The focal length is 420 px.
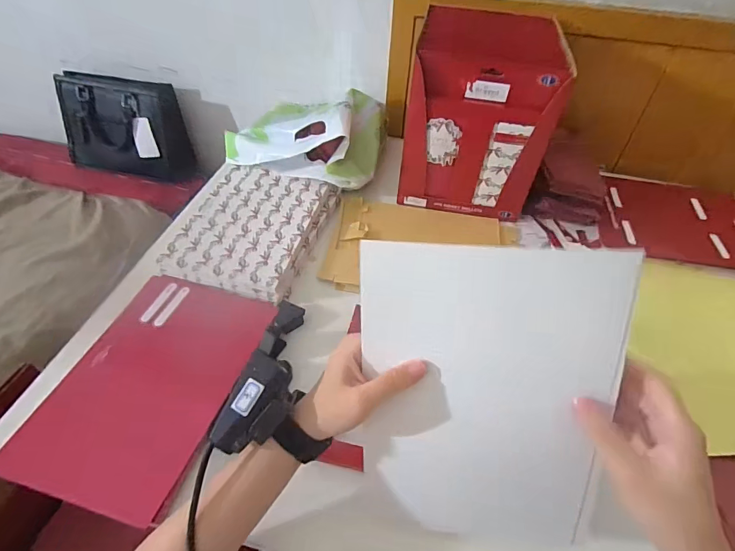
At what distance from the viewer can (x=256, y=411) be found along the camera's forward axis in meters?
0.305

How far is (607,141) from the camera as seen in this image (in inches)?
31.44

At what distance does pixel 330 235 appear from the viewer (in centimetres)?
64.1

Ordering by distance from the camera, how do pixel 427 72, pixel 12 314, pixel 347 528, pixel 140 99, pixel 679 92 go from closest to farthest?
pixel 347 528, pixel 427 72, pixel 12 314, pixel 679 92, pixel 140 99

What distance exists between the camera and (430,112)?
23.01 inches

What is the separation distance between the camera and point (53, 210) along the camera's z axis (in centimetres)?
83.0

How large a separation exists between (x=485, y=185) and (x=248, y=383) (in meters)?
0.488

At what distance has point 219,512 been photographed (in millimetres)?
310

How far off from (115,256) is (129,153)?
0.948 ft

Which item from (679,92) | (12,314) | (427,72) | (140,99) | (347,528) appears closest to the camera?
(347,528)

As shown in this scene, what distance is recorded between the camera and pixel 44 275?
0.715 meters

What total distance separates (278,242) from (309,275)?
0.212 feet

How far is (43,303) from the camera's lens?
26.78 inches

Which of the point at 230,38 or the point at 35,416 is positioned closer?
the point at 35,416

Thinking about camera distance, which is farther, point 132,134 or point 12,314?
point 132,134

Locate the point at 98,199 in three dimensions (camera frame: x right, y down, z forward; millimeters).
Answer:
(-553, -158, 859)

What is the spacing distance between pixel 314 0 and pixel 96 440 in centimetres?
79.0

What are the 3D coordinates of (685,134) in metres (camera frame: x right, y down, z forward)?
(0.602, -0.266, 0.788)

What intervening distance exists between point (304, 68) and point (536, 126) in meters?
0.517

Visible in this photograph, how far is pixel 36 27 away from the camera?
1338 mm

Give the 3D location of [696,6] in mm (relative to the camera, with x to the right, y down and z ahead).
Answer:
(515, -422, 653)

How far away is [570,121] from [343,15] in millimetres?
479

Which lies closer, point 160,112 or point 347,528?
point 347,528
